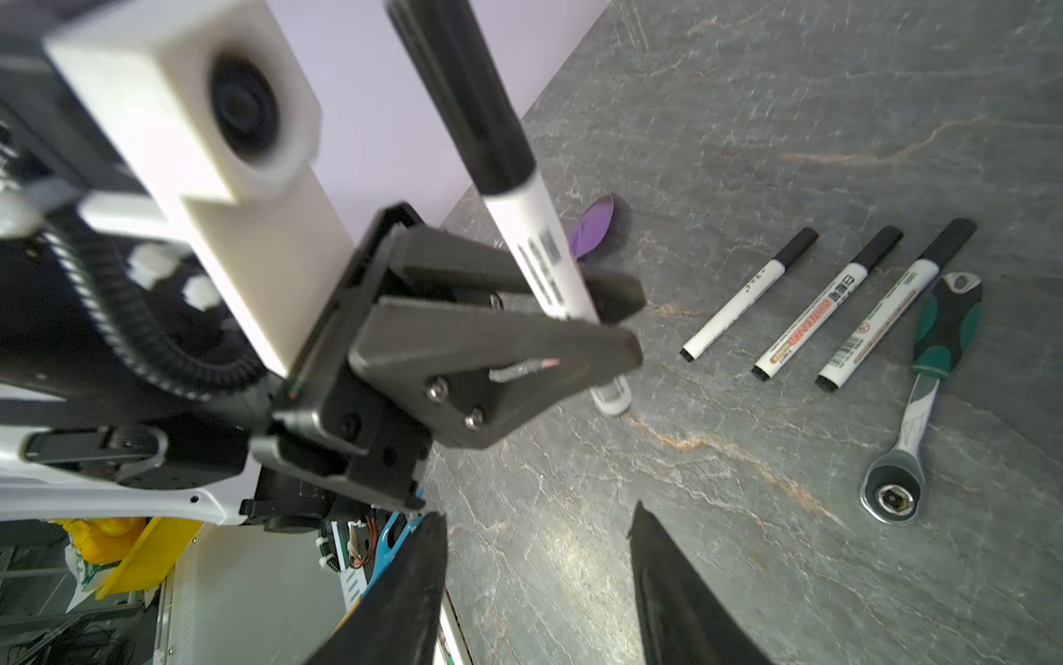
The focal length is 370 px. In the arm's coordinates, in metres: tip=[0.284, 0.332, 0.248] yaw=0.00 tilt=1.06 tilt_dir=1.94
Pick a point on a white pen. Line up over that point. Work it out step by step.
White pen: at (535, 230)
Where the gripper would land: (709, 536)
Gap right in the picture ≈ 0.024 m (measured in the arm's xy plane; from this camera angle, the point appears left of the landing spot)
Gap up in the picture ≈ 0.055 m
Picture right, in the arm's axes = (cos(yaw), sin(yaw)) = (cos(0.00), sin(0.00)) = (1.000, 0.000)
Picture up, in the arm's axes = (-sin(yaw), cos(yaw)) = (0.000, 1.000)
Move = gap right × picture right + gap up × picture up = 0.024 × (1.000, 0.000) + 0.055 × (0.000, 1.000) = (0.024, 0.055) m
Target = tip + move = (0.284, 0.332) + (0.024, 0.055) = (0.308, 0.387) m
Distance to move = √(0.024² + 0.055²) = 0.060 m
Lined up to begin with (within 0.02 m)? 0.060 ≥ 0.02, so no
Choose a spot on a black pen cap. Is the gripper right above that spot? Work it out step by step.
Black pen cap: at (461, 86)
Where the gripper would land: (709, 536)
Gap right in the picture ≈ 0.026 m (measured in the arm's xy plane; from this camera angle, the point appears left of the landing spot)
Gap up in the picture ≈ 0.063 m
Picture right, in the arm's axes = (cos(yaw), sin(yaw)) = (cos(0.00), sin(0.00)) = (1.000, 0.000)
Picture up, in the arm's axes = (-sin(yaw), cos(yaw)) = (0.000, 1.000)
Move = gap right × picture right + gap up × picture up = 0.026 × (1.000, 0.000) + 0.063 × (0.000, 1.000) = (0.026, 0.063) m
Target = tip + move = (0.284, 0.332) + (0.026, 0.063) = (0.310, 0.395) m
Distance to move = √(0.026² + 0.063²) = 0.068 m
Lined up (within 0.02 m)? 0.068 ≥ 0.02, so no
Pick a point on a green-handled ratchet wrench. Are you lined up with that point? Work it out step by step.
Green-handled ratchet wrench: at (925, 392)
Where the gripper would land: (709, 536)
Gap right in the picture ≈ 0.142 m
Gap up in the picture ≈ 0.074 m
Picture right, in the arm's axes = (cos(yaw), sin(yaw)) = (cos(0.00), sin(0.00)) = (1.000, 0.000)
Picture up, in the arm's axes = (-sin(yaw), cos(yaw)) = (0.000, 1.000)
Move = gap right × picture right + gap up × picture up = 0.142 × (1.000, 0.000) + 0.074 × (0.000, 1.000) = (0.142, 0.074) m
Target = tip + move = (0.284, 0.332) + (0.142, 0.074) = (0.426, 0.406) m
Distance to move = √(0.142² + 0.074²) = 0.160 m
Lined up (within 0.02 m)? 0.160 ≥ 0.02, so no
